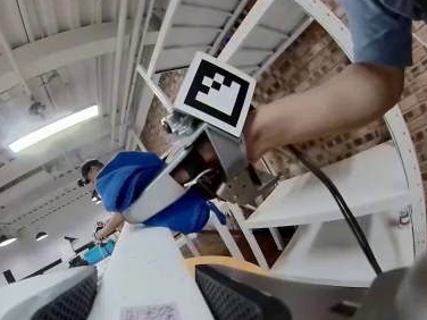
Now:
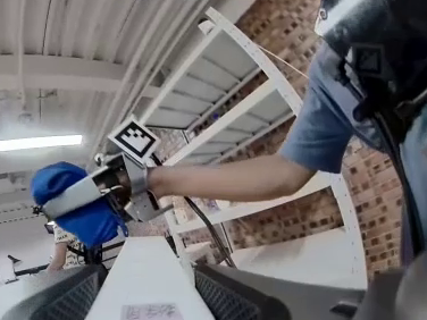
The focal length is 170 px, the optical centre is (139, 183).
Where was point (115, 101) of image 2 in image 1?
[118, 60]
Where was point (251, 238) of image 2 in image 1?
[295, 167]
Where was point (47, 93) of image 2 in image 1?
[49, 77]
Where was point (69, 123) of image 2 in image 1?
[81, 97]
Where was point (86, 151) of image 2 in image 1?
[107, 119]
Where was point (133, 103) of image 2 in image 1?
[137, 56]
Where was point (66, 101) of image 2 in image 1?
[70, 77]
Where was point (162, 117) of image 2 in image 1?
[171, 58]
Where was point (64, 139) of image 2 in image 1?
[81, 114]
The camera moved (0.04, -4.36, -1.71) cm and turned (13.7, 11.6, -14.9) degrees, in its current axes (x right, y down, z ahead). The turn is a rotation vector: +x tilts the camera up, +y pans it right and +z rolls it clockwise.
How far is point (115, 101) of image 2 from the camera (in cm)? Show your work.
Same point in image 1: (118, 60)
Lens distortion: too large to triangulate
Estimated depth ≈ 190.9 cm
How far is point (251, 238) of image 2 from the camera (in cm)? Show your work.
Same point in image 1: (295, 167)
Lens distortion: too large to triangulate
Estimated depth ≈ 134.3 cm
